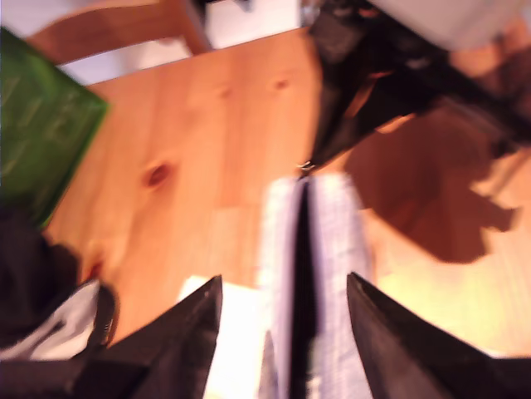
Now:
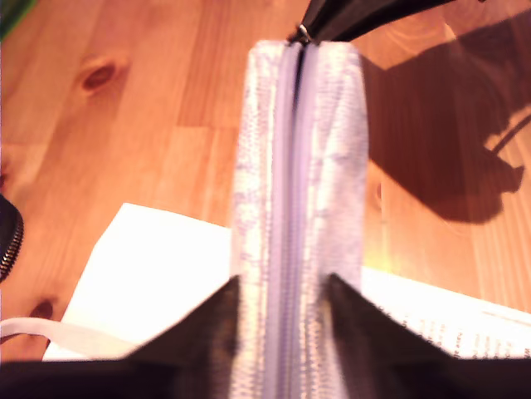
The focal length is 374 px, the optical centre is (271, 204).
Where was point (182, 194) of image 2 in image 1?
[228, 263]
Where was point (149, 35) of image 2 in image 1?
[191, 135]
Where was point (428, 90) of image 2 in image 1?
[416, 149]
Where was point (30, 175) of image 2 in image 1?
[118, 261]
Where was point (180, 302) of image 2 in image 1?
[236, 352]
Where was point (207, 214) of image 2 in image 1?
[249, 277]
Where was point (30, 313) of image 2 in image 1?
hidden
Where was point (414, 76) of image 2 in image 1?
[403, 139]
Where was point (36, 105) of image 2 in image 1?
[115, 204]
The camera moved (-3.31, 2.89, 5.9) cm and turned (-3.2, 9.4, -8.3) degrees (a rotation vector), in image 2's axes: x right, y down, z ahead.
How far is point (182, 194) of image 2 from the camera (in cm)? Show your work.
In image 1: (228, 263)
Lens distortion: small
Corrected for the turn = (228, 263) rotated by (3.2, -9.4, 8.3) degrees = (158, 232)
Disparity in y = 232 − 194 = 38 px
Pixels from centre = 232 − 204 = 28 px
Depth = (focal length × move down − pixels from centre × move ahead) / disparity = (374 × 2.89 − 28 × 5.9) / 38 = (1080.86 − 165.2) / 38 = 915.66 / 38 = 24.1 cm
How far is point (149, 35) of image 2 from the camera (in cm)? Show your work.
In image 1: (191, 135)
Lens distortion: small
Corrected for the turn = (191, 135) rotated by (3.2, -9.4, 8.3) degrees = (136, 93)
Disparity in y = 93 − 35 = 58 px
Pixels from centre = 93 − 204 = -111 px
Depth = (focal length × move down − pixels from centre × move ahead) / disparity = (374 × 2.89 − (-111) × 5.9) / 58 = (1080.86 − (-654.9)) / 58 = 1735.76 / 58 = 29.9 cm
